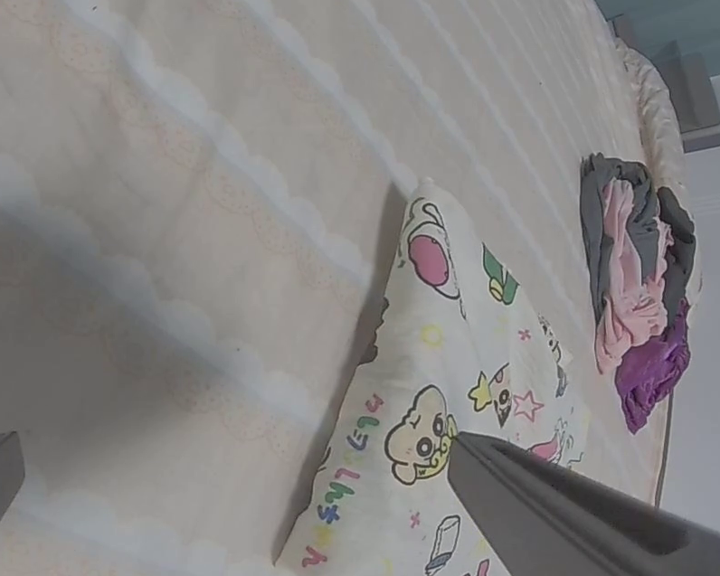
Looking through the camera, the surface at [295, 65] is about 22.0 cm away.
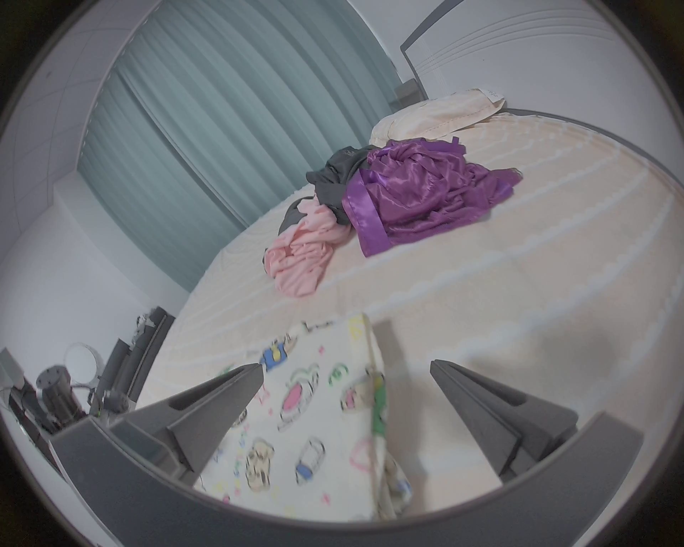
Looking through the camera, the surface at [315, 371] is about 15.6 cm away.
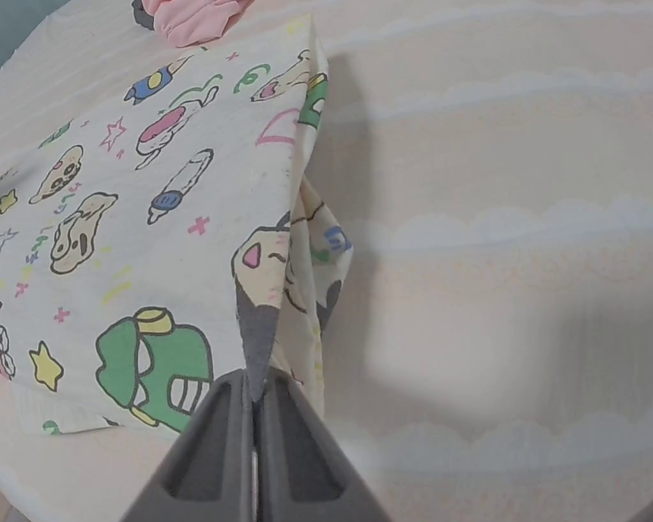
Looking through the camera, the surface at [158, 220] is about 11.6 cm away.
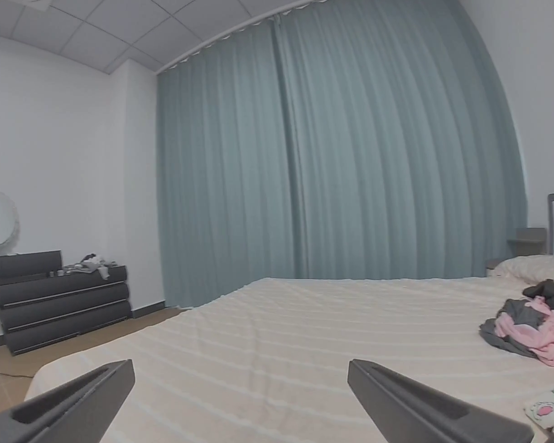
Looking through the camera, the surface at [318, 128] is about 181.4 cm away.
